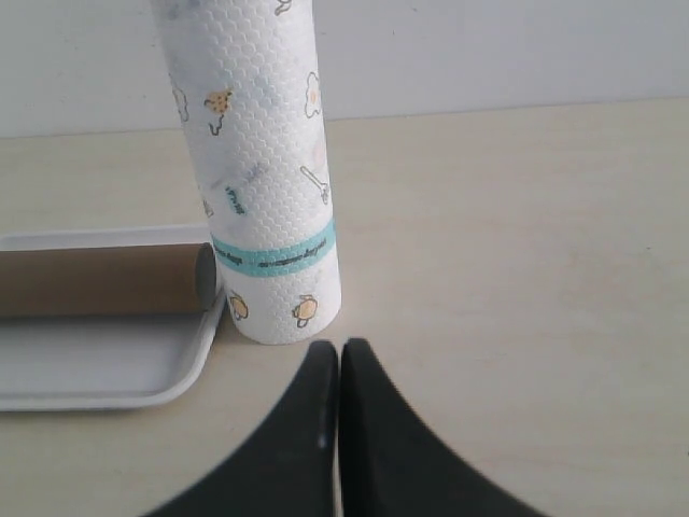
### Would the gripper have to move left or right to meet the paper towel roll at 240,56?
left

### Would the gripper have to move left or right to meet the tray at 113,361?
left

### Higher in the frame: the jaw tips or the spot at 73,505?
the jaw tips

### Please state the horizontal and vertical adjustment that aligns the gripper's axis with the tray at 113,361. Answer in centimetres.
left 15.4; down 13.5

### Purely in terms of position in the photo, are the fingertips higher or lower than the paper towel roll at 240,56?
lower

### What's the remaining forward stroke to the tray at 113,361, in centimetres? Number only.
21.3

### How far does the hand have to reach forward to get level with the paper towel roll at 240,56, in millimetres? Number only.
170

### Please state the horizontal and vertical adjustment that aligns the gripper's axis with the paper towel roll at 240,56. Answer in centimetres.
left 4.7; up 6.4

